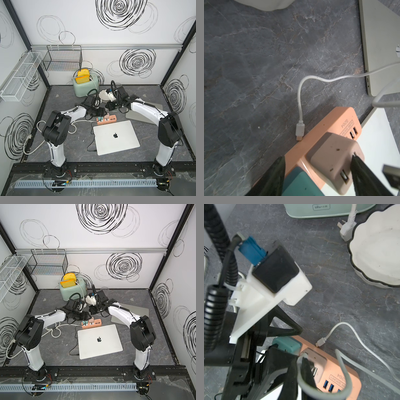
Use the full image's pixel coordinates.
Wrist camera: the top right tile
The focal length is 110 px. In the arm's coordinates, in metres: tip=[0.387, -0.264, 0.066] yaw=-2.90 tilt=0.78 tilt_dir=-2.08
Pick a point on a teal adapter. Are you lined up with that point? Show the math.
Teal adapter: at (299, 183)
Spot straight below the gripper: (291, 142)
Offset right in the picture ~ -0.012 m, ignoring height (the point only appears right of the landing spot because of the viewpoint)
Offset up in the picture ~ -0.019 m
Picture right, in the arm's axes = (cos(yaw), sin(yaw)) = (cos(-2.90), sin(-2.90)) = (-0.971, -0.239)
Picture up, in the arm's axes = (-sin(yaw), cos(yaw)) = (0.239, -0.971)
Move = offset right * picture right + offset up * picture up = -0.012 * (-0.971, -0.239) + (-0.019) * (0.239, -0.971) = (0.007, 0.021) m
Goal = tip + move = (0.387, -0.264) + (0.007, 0.021) = (0.394, -0.243) m
Length of the move = sqrt(0.007**2 + 0.021**2) = 0.022 m
Lined up (within 0.02 m)? 0.022 >= 0.02, so no
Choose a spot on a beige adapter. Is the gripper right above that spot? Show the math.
Beige adapter: at (331, 161)
Spot straight below the gripper: (291, 142)
Offset right in the picture ~ 0.011 m
Offset up in the picture ~ -0.001 m
Picture right, in the arm's axes = (cos(yaw), sin(yaw)) = (cos(-2.90), sin(-2.90)) = (-0.971, -0.239)
Picture up, in the arm's axes = (-sin(yaw), cos(yaw)) = (0.239, -0.971)
Move = offset right * picture right + offset up * picture up = 0.011 * (-0.971, -0.239) + (-0.001) * (0.239, -0.971) = (-0.011, -0.002) m
Goal = tip + move = (0.387, -0.264) + (-0.011, -0.002) = (0.376, -0.266) m
Length of the move = sqrt((-0.011)**2 + (-0.002)**2) = 0.011 m
Lined up (within 0.02 m)? 0.011 < 0.02, so yes
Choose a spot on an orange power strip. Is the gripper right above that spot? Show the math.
Orange power strip: at (338, 118)
Spot straight below the gripper: (291, 142)
Offset right in the picture ~ 0.055 m
Offset up in the picture ~ 0.029 m
Picture right, in the arm's axes = (cos(yaw), sin(yaw)) = (cos(-2.90), sin(-2.90)) = (-0.971, -0.239)
Picture up, in the arm's axes = (-sin(yaw), cos(yaw)) = (0.239, -0.971)
Move = offset right * picture right + offset up * picture up = 0.055 * (-0.971, -0.239) + 0.029 * (0.239, -0.971) = (-0.046, -0.041) m
Goal = tip + move = (0.387, -0.264) + (-0.046, -0.041) = (0.341, -0.305) m
Length of the move = sqrt((-0.046)**2 + (-0.041)**2) = 0.062 m
Lined up (within 0.02 m)? 0.062 >= 0.02, so no
